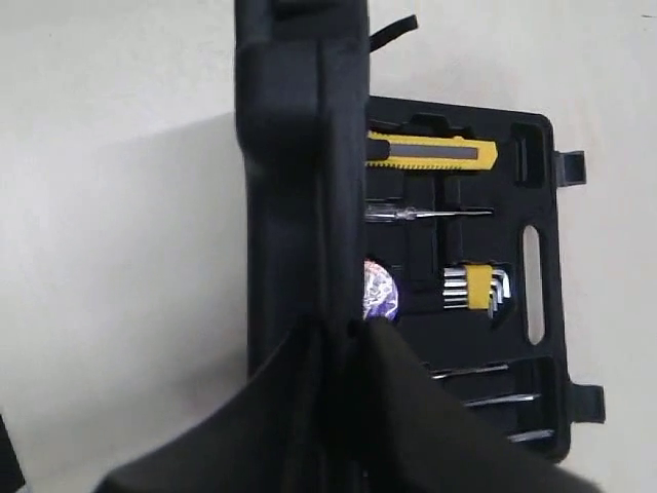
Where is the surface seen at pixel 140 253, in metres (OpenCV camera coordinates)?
(-0.118, 0.017, 0.320)

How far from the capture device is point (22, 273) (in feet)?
0.966

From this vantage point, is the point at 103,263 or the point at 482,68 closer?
the point at 103,263

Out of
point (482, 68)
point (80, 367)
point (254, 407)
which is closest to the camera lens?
point (254, 407)

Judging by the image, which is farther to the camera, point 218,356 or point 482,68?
point 482,68

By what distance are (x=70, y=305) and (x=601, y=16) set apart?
1.729 feet

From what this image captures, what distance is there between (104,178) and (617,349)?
461 mm

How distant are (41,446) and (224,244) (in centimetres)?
15.6

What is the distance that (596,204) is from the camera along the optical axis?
0.477 meters

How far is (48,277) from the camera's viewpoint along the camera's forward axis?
0.984 feet

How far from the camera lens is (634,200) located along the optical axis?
1.635 feet

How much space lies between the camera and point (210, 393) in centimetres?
33.2

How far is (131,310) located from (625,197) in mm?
453

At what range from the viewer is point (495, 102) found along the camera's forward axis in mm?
439

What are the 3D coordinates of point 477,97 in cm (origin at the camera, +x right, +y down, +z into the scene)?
(12.8, -10.9, 43.2)

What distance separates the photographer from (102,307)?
31.0 centimetres

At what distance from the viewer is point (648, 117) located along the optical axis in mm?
516
